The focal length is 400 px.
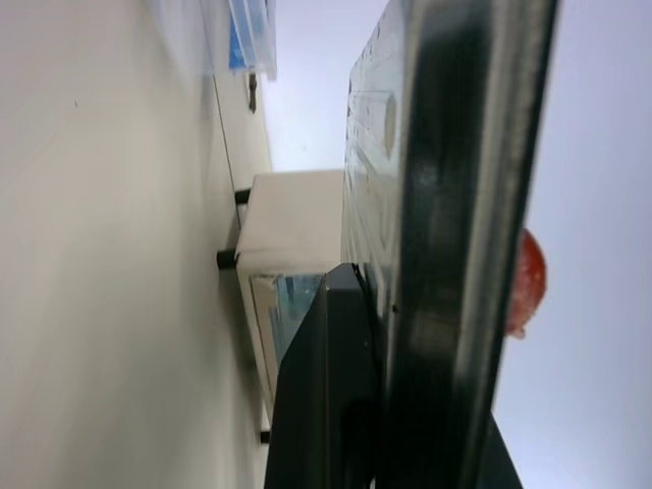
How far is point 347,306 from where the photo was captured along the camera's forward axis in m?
0.069

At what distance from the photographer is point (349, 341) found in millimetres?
63

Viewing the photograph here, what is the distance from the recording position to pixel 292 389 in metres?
0.061

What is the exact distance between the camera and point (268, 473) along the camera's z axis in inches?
2.24
